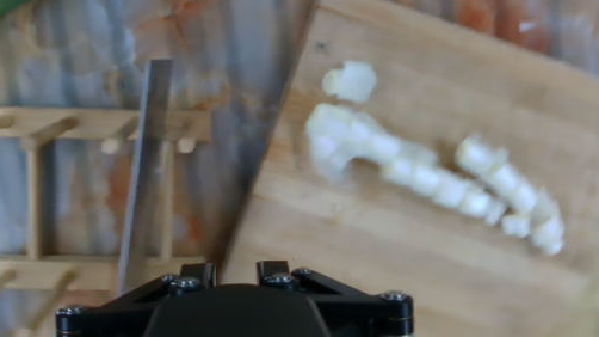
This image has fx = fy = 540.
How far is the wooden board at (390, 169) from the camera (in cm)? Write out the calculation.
Real size ≈ 25.6 cm
Endpoints: (275, 131), (593, 237)
Apparent size = √((593 - 275)² + (237 - 131)²) = 335 px
Distance from the camera = focal length · real size / apparent size = 540 · 25.6 / 335 = 41.3 cm
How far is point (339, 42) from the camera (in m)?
0.380
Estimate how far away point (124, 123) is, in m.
0.382
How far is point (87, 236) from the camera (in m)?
0.411
